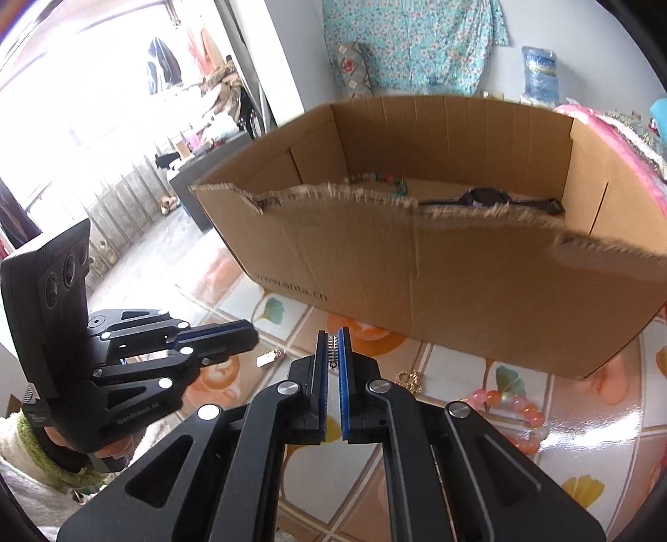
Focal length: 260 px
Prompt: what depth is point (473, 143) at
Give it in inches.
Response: Maybe 8.8 in.

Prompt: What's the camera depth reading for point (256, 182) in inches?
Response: Somewhere near 8.3 in.

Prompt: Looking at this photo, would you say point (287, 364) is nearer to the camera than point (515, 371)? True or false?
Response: False.

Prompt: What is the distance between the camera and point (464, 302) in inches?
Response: I'd estimate 4.4 in.

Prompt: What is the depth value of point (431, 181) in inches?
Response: I'd say 11.3 in.

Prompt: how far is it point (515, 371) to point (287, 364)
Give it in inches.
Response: It comes to 6.3 in.

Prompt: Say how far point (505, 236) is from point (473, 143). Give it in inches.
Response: Close to 8.7 in.

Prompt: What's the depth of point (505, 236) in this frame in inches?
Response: Point (505, 236) sits about 2.9 in away.

